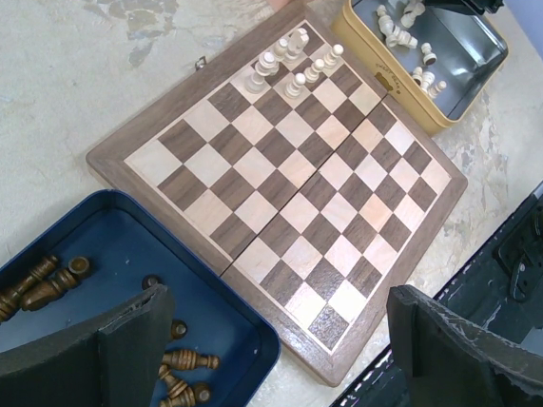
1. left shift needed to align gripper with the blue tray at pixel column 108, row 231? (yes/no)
yes
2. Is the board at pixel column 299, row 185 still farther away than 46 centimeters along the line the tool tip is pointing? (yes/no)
no
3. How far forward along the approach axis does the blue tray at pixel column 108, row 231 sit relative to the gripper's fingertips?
about 5.5 inches
